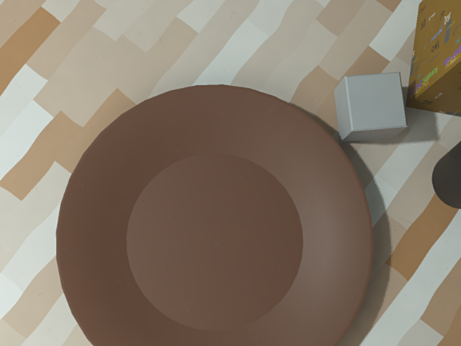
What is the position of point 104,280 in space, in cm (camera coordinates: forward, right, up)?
(59.0, -9.8, -8.4)

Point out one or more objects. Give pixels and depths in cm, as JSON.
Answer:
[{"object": "cube", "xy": [370, 107], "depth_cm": 59.2}]

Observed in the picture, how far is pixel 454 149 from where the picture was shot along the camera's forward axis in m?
0.574

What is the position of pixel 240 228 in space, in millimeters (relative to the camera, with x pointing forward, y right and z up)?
(611, 8, -44)

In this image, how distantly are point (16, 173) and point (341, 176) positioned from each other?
0.261m

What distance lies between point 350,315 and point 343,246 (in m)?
0.055

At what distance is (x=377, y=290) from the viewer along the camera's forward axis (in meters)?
0.614

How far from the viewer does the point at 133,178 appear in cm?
60.8

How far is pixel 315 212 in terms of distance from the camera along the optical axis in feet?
2.010

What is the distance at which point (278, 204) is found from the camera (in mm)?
616

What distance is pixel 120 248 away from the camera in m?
0.600

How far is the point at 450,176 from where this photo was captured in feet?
1.889

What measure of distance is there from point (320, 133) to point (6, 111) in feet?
0.839

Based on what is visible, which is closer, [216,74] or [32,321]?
[32,321]

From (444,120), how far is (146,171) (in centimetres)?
25.4

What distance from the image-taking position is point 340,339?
58.2 centimetres
